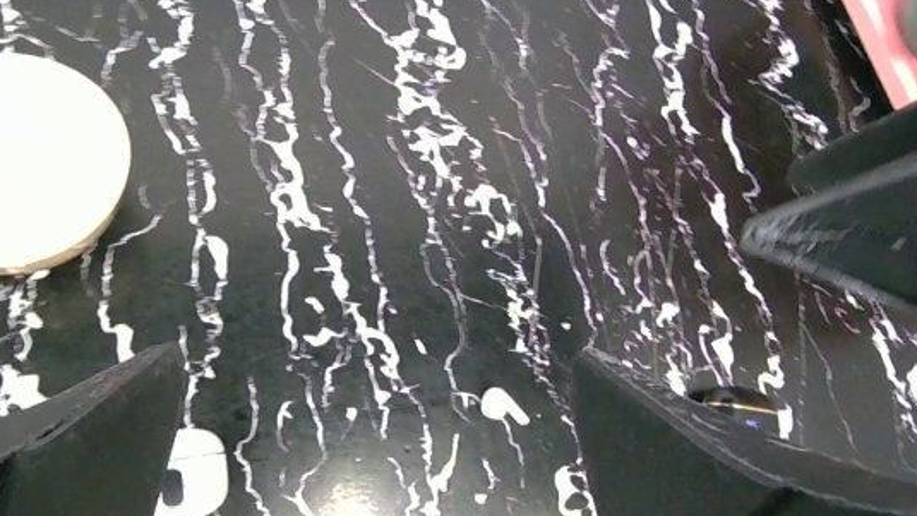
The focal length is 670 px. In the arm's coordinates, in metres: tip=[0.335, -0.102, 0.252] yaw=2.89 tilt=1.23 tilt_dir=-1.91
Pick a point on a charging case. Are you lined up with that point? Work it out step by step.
Charging case: at (196, 475)
Spot straight below the gripper: (270, 451)
Error right in the picture: about -0.038 m
Error up in the picture: about -0.015 m
Picture right, in the arm's axes = (cos(yaw), sin(yaw)) = (cos(2.89), sin(2.89)) = (-0.969, 0.249)
Picture up, in the arm's axes = (-sin(yaw), cos(yaw)) = (-0.249, -0.969)
Move = error right * picture right + error up * picture up = -0.038 * (-0.969, 0.249) + (-0.015) * (-0.249, -0.969) = (0.041, 0.005) m
New position = tip + move = (0.335, -0.102) + (0.041, 0.005) = (0.376, -0.097) m
Distance to move = sqrt(0.041^2 + 0.005^2) = 0.041 m
Lined up (within 0.02 m)? 0.041 >= 0.02, so no
